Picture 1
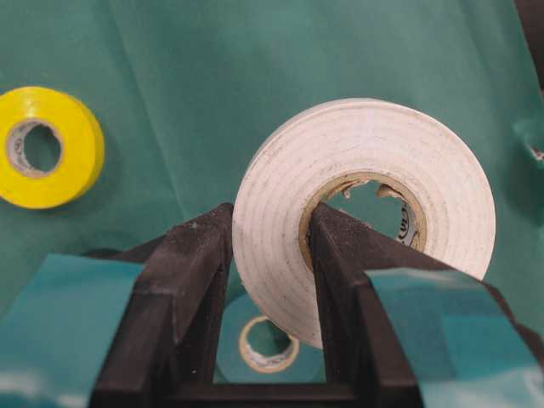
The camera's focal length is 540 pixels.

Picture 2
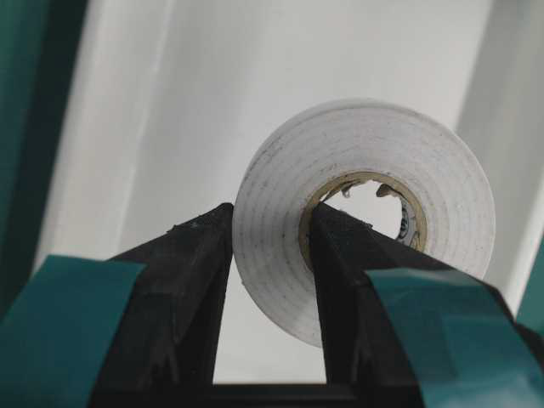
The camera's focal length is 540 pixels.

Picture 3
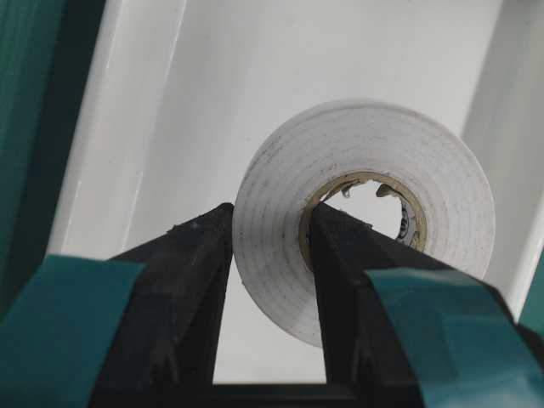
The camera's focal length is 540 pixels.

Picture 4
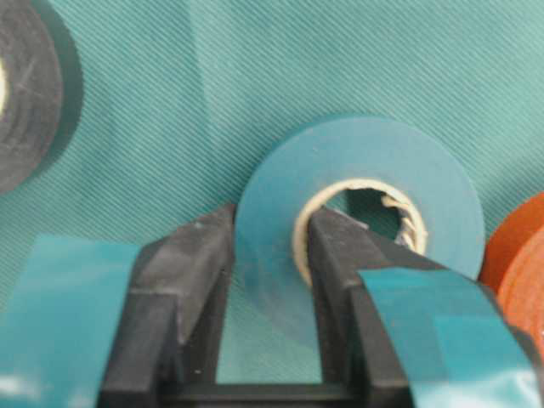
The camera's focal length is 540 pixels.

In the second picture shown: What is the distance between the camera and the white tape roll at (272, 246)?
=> Close to 5.8 inches.
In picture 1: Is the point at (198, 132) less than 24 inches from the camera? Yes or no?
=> Yes.
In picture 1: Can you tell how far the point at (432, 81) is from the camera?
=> Maybe 13.4 inches.
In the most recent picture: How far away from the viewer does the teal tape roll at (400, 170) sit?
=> Close to 5.6 inches.
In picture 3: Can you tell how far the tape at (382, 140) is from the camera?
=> Roughly 5.5 inches.
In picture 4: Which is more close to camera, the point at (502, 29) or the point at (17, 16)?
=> The point at (17, 16) is in front.
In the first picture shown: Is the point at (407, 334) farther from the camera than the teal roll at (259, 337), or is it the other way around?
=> The teal roll at (259, 337) is more distant.
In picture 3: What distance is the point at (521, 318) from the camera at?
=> Its depth is about 11.5 inches.
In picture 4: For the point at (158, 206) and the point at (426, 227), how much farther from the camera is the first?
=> 1.0 inches behind.
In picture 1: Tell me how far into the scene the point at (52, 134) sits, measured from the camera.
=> 13.7 inches, roughly.
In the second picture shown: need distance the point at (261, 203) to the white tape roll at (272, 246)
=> Just about 0.5 inches.
